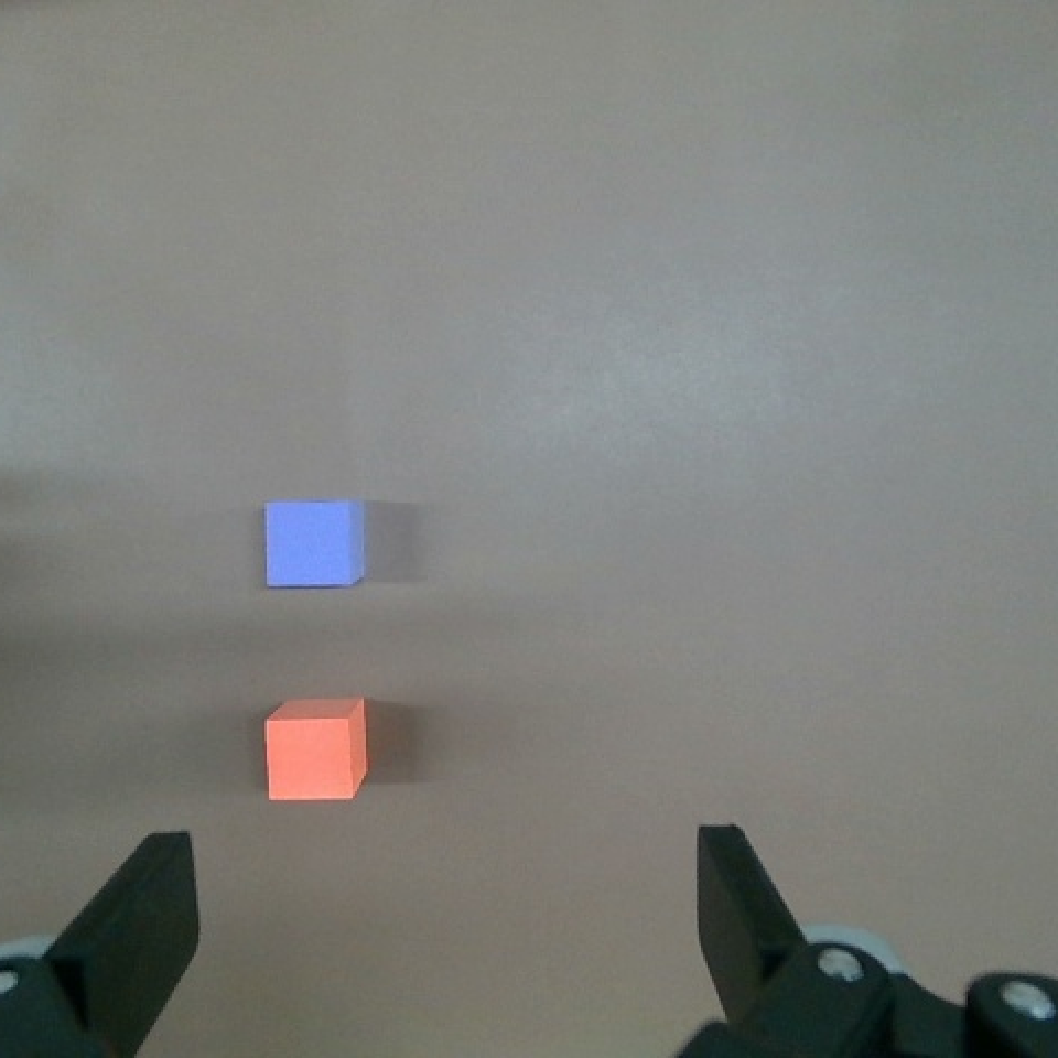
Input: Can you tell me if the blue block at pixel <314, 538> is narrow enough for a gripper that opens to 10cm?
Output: yep
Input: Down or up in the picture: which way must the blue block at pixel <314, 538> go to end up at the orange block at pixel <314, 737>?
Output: down
